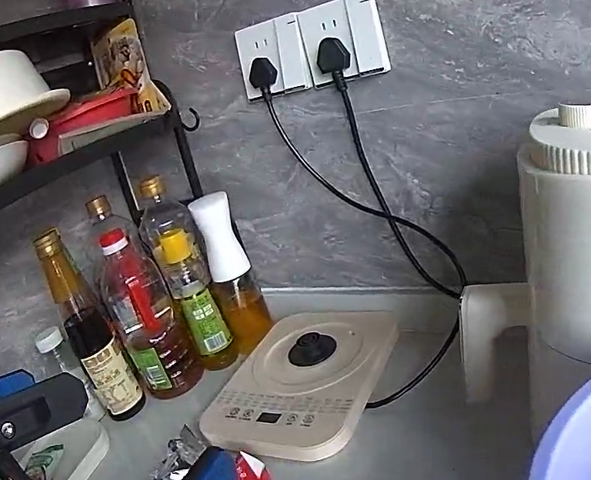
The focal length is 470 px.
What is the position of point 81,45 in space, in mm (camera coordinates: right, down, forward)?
(-330, -289, 609)

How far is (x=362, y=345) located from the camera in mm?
491

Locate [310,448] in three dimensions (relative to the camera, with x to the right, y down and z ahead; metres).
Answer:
(0.007, 0.174, 0.374)

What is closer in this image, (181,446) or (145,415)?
(181,446)

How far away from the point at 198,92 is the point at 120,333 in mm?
306

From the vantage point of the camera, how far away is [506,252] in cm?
45.4

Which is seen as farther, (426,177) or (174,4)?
(174,4)

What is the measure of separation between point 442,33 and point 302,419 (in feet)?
1.252

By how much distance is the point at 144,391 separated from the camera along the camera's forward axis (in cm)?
59.6

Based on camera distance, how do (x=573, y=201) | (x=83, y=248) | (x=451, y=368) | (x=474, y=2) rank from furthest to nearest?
1. (x=83, y=248)
2. (x=451, y=368)
3. (x=474, y=2)
4. (x=573, y=201)

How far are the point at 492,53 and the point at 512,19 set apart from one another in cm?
3.8

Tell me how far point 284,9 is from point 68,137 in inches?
10.05

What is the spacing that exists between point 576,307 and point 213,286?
0.447 m

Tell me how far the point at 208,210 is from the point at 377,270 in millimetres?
210

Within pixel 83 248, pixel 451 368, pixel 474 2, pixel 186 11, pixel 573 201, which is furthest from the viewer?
pixel 83 248

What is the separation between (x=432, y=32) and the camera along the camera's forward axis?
0.406 m

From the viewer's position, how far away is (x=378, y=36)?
424 mm

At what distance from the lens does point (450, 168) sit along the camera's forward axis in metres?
0.451

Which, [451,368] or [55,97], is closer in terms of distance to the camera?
[55,97]

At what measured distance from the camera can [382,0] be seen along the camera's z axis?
41.7 cm

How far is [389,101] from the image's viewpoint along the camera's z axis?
1.496 ft

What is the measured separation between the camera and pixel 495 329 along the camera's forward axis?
0.325 metres

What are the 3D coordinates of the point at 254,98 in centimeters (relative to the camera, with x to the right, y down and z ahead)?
(-5.3, -16.2, 53.1)
